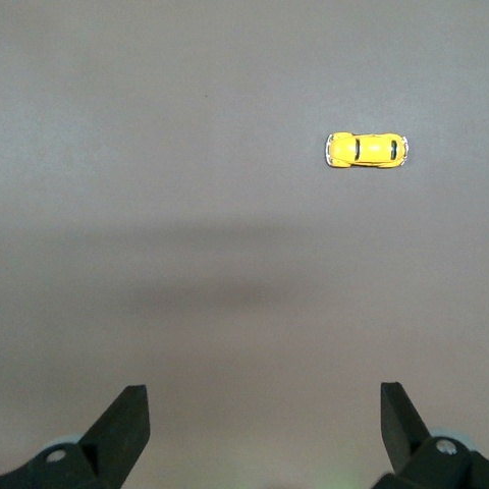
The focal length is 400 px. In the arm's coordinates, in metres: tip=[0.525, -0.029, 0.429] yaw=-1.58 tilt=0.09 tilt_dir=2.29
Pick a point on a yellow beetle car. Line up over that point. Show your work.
Yellow beetle car: at (348, 150)
Going straight down, the gripper lands at: (300, 236)
Gap right in the picture ≈ 0.067 m
Gap up in the picture ≈ 0.122 m
Picture right, in the arm's axes = (cos(yaw), sin(yaw)) = (cos(-1.58), sin(-1.58)) = (-0.009, -1.000)
Picture up, in the arm's axes = (-sin(yaw), cos(yaw)) = (1.000, -0.009)
Move = gap right × picture right + gap up × picture up = 0.067 × (-0.009, -1.000) + 0.122 × (1.000, -0.009) = (0.121, -0.068) m
Target = tip + move = (0.525, -0.029) + (0.121, -0.068) = (0.646, -0.097) m
Length of the move = √(0.121² + (-0.068)²) = 0.139 m
Already lined up (within 0.02 m)? 0.139 ≥ 0.02, so no
